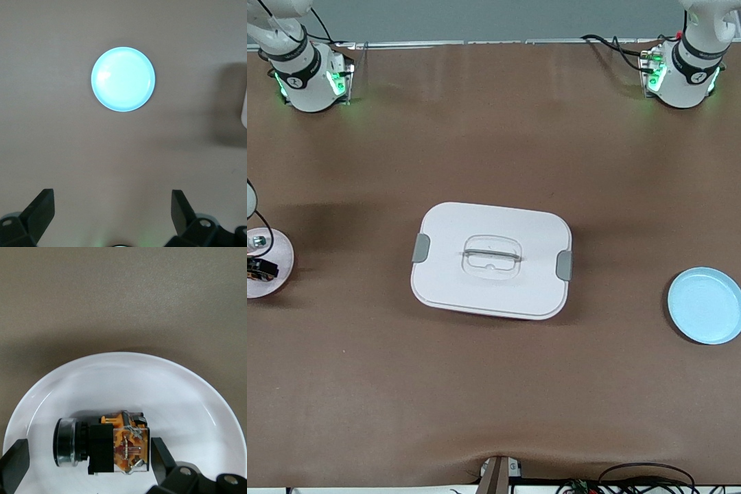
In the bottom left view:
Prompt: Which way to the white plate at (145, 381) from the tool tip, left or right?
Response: Right.

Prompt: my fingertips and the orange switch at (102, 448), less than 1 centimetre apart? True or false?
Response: False.

